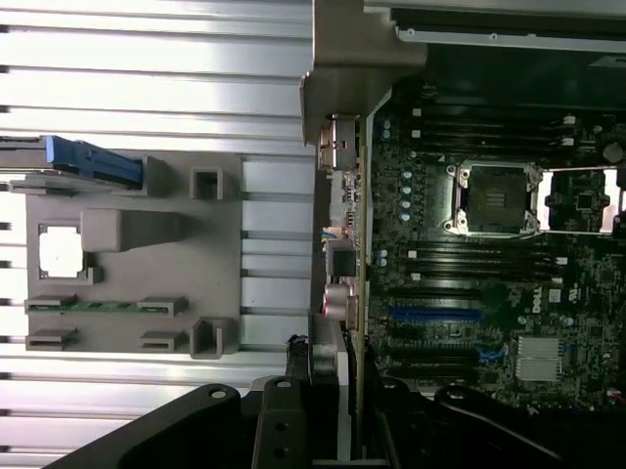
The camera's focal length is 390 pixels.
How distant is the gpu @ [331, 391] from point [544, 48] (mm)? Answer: 240 mm.
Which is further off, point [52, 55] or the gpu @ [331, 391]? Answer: Point [52, 55].
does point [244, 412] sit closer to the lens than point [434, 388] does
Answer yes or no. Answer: Yes.
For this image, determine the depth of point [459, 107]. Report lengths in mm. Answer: 374 mm.
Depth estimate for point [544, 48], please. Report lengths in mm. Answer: 230 mm.
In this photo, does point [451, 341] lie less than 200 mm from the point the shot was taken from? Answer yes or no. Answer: No.
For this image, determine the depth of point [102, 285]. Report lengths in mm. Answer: 395 mm.
